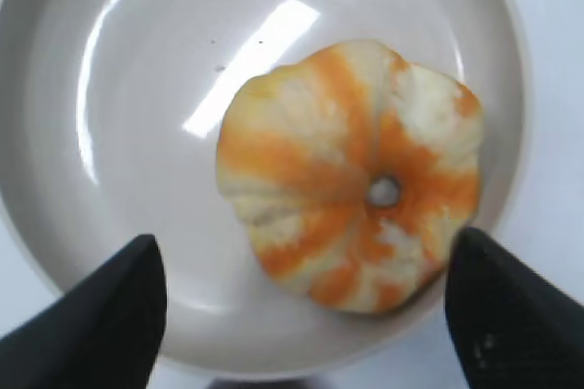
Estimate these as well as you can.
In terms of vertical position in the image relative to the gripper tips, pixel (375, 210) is further up.
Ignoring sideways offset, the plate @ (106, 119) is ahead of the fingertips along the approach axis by 11 centimetres.
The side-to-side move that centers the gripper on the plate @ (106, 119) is 8 centimetres to the left.
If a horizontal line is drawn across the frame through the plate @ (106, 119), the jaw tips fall below it.
